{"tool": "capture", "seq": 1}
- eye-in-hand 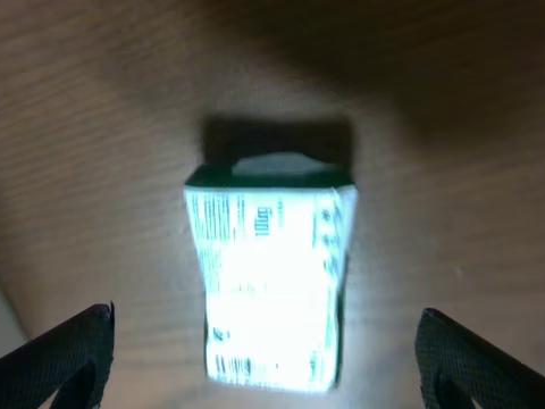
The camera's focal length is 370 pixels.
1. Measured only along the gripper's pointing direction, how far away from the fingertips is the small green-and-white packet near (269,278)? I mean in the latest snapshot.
30mm
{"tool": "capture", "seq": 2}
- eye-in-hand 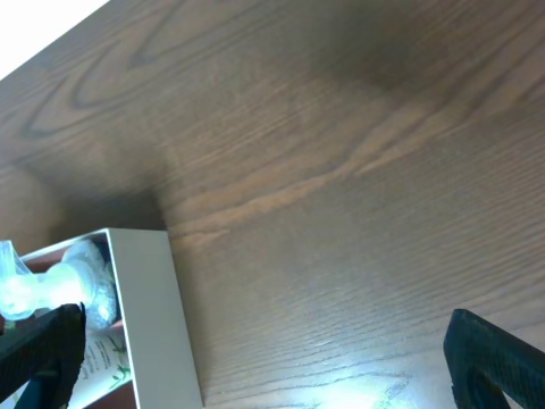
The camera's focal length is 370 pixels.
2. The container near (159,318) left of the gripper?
yes
